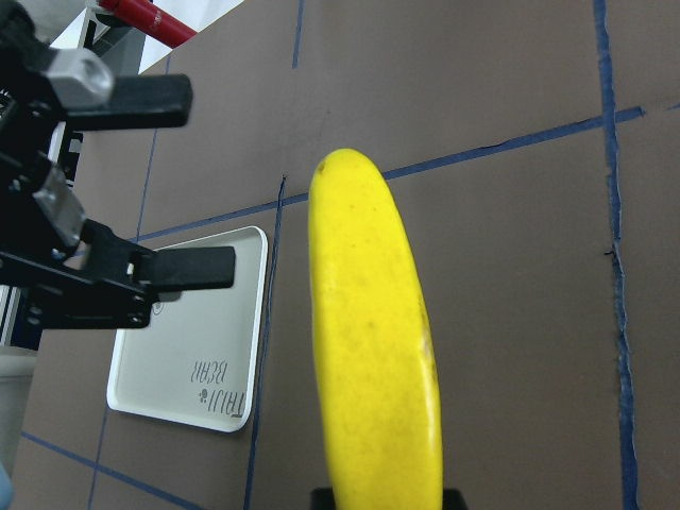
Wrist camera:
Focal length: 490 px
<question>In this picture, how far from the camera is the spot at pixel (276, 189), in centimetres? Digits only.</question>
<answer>67.3</answer>
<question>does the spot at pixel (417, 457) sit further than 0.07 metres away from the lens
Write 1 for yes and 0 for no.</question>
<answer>1</answer>
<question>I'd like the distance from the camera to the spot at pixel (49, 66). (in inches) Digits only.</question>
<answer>8.2</answer>
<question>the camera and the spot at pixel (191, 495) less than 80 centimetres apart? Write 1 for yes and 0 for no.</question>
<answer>1</answer>
